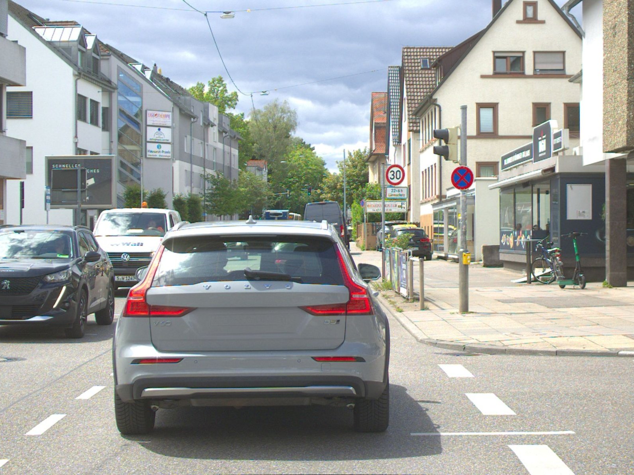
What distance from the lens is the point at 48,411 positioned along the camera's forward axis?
10505mm

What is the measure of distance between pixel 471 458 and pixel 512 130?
192ft

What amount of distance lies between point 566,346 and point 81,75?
66.4m

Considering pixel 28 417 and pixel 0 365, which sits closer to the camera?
pixel 28 417

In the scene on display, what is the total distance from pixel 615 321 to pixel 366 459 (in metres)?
12.2

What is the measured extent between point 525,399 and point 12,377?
4.98m

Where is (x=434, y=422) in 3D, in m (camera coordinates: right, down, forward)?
(0.86, 1.35, 9.99)

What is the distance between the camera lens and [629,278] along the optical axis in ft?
99.4

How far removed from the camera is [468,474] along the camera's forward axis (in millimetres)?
7866

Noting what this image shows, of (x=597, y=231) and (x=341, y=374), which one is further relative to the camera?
(x=597, y=231)

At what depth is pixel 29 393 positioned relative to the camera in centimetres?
1185

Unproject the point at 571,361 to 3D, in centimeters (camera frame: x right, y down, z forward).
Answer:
(280, 135, 1493)

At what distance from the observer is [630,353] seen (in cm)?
1504

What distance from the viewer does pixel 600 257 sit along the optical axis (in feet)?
110

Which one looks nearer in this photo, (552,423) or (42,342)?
(552,423)

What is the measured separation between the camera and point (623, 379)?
42.1 ft

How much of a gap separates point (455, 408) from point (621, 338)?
634cm

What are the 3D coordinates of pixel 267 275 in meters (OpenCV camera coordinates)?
(-0.36, 0.28, 10.01)

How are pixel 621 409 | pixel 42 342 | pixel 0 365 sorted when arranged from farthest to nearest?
pixel 42 342, pixel 0 365, pixel 621 409

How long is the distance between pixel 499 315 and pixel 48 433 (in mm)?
13466

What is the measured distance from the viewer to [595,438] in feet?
29.8

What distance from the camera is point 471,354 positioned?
1652 centimetres

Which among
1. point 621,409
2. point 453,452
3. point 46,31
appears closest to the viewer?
point 453,452
